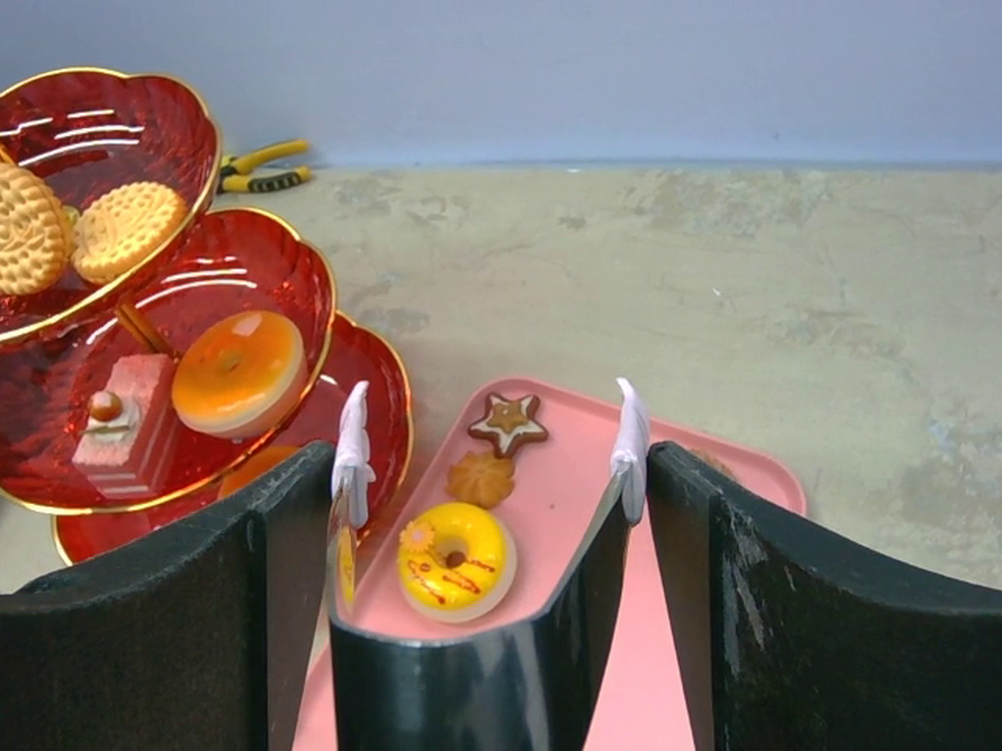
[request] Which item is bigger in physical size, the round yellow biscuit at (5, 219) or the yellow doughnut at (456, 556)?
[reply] The yellow doughnut.
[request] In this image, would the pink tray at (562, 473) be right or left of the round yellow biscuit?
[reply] Right.
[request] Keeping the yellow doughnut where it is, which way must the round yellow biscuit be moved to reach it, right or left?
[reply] Right.
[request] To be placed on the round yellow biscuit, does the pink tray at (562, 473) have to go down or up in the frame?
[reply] Up.
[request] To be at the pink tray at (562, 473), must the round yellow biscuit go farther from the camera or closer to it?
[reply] Farther.
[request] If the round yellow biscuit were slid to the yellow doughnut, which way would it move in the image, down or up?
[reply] Down.
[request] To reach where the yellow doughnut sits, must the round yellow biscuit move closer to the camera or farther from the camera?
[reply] Farther.
